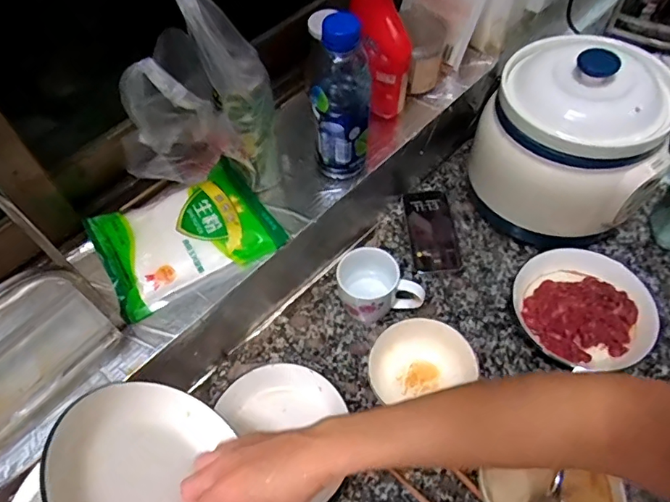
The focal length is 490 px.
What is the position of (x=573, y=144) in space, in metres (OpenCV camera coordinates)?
(0.274, -0.123, 0.578)

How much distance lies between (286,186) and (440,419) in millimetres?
392

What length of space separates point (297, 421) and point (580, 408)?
1.203 feet

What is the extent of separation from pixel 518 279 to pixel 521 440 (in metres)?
0.380

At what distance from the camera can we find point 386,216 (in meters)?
0.771

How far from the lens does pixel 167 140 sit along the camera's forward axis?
542mm

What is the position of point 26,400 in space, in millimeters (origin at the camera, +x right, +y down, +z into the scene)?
(-310, 150, 483)

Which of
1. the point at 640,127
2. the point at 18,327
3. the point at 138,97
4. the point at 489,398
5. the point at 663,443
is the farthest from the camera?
the point at 640,127

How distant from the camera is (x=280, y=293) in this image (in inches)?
28.00

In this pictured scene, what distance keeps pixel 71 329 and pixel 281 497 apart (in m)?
0.313

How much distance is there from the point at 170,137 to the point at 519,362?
0.505 meters

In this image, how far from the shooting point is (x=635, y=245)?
719mm

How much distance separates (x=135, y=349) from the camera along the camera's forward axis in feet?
1.774

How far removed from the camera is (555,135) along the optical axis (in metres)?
0.583

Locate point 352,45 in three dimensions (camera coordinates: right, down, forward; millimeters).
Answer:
(18, -210, 504)

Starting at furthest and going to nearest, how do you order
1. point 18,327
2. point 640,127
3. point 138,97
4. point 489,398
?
point 640,127 > point 18,327 > point 138,97 > point 489,398

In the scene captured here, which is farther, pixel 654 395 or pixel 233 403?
pixel 233 403

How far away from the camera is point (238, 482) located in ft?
1.185

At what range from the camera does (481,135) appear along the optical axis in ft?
2.328

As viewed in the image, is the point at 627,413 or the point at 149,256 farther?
the point at 149,256

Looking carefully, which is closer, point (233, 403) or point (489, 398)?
point (489, 398)

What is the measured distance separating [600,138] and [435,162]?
0.265 m

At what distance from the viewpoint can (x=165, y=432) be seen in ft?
1.443
